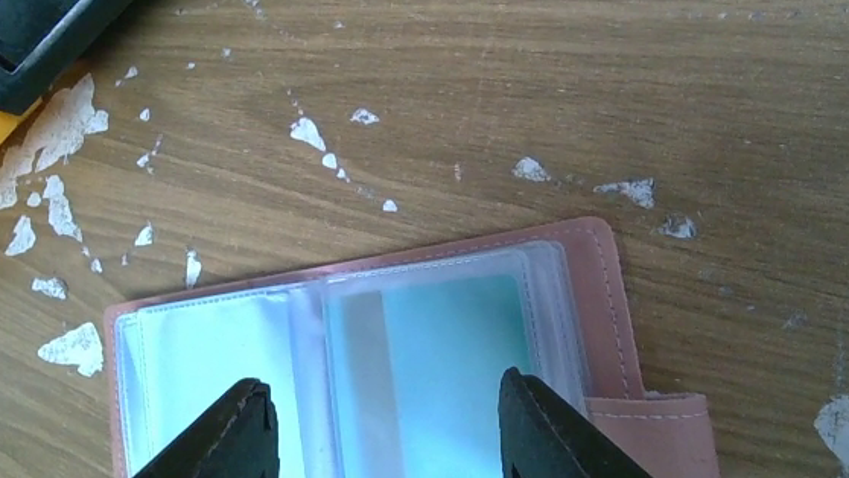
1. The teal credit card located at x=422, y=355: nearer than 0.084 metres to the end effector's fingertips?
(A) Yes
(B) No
A
